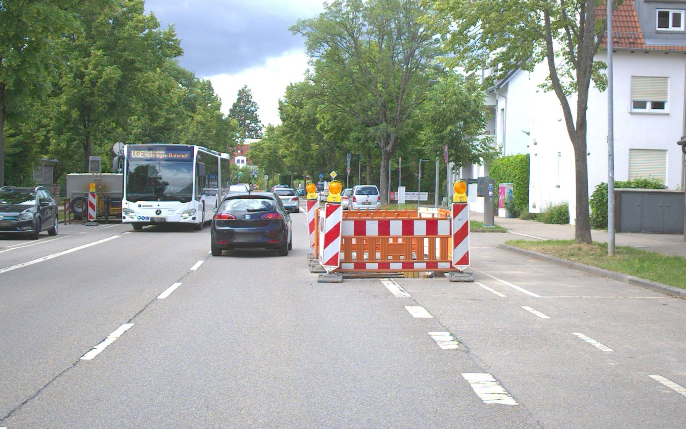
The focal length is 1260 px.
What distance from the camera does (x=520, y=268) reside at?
24516 mm

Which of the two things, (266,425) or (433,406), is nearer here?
(266,425)

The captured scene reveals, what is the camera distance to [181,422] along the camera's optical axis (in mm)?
8323

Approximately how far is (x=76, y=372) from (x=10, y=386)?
0.86m

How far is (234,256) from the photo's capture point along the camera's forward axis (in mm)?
28110

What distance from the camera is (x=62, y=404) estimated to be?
8889mm

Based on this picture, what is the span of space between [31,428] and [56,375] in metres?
2.25

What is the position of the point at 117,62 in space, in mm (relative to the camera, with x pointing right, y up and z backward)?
(-10519, 7019, -58659)

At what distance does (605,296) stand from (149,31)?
146 feet

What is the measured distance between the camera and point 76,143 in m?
58.7

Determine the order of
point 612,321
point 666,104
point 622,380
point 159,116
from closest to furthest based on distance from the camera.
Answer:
point 622,380 < point 612,321 < point 666,104 < point 159,116

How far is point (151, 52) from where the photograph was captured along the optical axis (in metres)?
60.4

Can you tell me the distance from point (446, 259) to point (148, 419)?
1711 cm

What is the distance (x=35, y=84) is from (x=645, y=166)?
2258cm

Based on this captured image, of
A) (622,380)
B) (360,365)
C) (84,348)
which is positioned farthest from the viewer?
(84,348)

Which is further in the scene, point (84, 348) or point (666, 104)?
point (666, 104)

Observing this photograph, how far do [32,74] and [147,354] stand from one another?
1316 inches

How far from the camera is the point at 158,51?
61.3 metres

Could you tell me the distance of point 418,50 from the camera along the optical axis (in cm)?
7977

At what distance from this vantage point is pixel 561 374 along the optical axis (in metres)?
10.6

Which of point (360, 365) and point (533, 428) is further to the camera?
point (360, 365)

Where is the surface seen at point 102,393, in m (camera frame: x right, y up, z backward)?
(-1.80, -1.33, -9.42)

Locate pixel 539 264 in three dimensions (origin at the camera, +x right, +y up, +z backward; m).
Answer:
(4.04, -1.02, -25.87)
